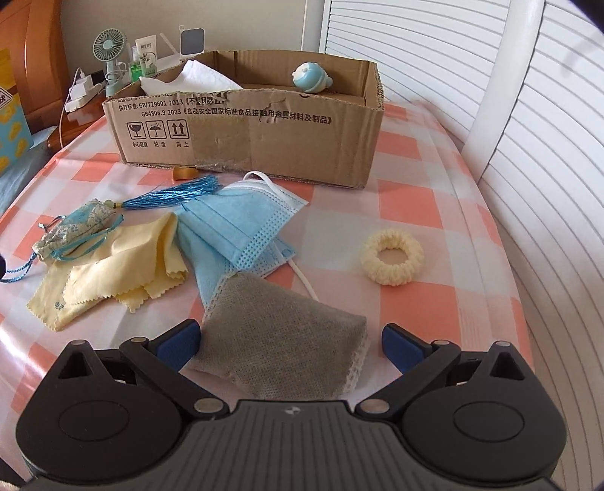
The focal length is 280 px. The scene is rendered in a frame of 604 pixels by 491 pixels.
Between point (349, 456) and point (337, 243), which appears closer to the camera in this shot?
point (349, 456)

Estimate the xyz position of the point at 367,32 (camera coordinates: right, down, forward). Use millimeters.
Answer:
(184, -569, 516)

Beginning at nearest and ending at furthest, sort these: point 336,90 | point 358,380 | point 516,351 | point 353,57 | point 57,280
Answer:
point 516,351, point 358,380, point 57,280, point 336,90, point 353,57

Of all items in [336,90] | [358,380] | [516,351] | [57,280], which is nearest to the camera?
[516,351]

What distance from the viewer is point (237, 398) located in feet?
0.384

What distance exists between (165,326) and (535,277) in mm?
380

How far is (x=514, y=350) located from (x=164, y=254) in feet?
0.609

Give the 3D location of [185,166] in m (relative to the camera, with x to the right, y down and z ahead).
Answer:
(-0.103, -0.088, 0.242)

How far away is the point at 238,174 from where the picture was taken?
241 millimetres

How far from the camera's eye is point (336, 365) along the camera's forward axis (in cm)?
12.1

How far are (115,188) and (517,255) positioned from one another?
1.523 feet

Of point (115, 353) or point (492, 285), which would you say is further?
point (492, 285)

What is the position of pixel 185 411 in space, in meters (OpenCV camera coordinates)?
(-0.025, 0.035, 0.055)

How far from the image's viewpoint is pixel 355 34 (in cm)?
57.0

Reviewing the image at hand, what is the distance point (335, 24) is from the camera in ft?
2.114

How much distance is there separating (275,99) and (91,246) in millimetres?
176

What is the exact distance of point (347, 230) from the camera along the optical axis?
206 mm

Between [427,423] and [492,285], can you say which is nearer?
[427,423]

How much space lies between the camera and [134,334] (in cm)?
14.5

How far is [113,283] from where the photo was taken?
145 mm

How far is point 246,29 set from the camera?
2.309 ft

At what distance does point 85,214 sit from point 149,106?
10.6cm

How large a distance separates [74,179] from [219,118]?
20.1 centimetres
